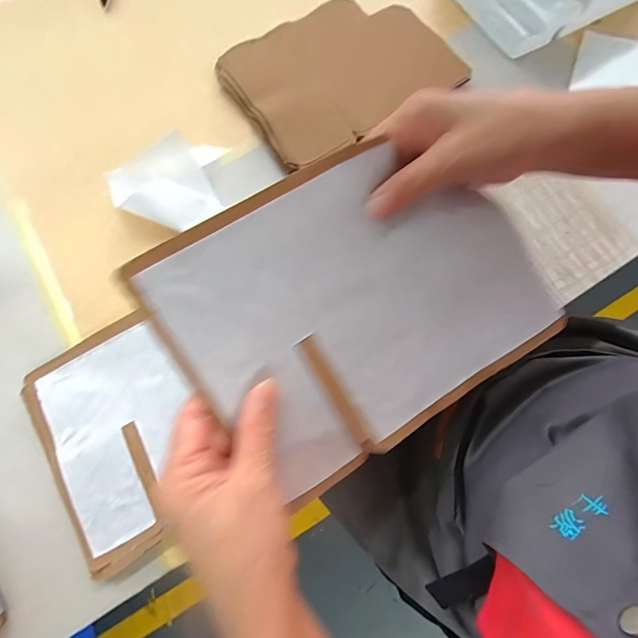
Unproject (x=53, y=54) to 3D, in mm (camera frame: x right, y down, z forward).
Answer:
(-344, -343, 474)

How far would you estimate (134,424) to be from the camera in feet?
1.150

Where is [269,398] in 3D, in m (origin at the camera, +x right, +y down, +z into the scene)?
(-0.031, 0.050, 0.228)

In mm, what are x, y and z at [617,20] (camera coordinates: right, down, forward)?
(416, -416, 510)

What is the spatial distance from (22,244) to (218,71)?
0.312 m

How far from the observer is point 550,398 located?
362 mm

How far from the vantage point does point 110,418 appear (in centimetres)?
35.0

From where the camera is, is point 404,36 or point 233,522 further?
point 404,36

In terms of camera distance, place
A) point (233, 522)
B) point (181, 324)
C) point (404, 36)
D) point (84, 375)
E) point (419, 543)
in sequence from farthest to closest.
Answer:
point (404, 36)
point (419, 543)
point (84, 375)
point (181, 324)
point (233, 522)

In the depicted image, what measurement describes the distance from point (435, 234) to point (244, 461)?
198 millimetres

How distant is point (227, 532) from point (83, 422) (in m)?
0.240

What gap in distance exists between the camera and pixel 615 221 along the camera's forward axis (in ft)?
1.360

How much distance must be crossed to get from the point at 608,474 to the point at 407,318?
16.4 centimetres

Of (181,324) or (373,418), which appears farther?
(373,418)

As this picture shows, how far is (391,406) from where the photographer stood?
261 millimetres

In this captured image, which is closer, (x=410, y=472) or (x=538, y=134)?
(x=538, y=134)

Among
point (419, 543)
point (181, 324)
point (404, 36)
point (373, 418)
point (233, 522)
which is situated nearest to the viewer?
point (233, 522)

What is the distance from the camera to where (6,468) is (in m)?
0.355

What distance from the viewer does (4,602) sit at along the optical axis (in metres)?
0.316

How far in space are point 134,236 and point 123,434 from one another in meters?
0.214

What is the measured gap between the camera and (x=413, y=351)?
0.856 feet

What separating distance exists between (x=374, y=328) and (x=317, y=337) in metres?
0.042

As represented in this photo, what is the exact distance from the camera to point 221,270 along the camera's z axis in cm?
22.0
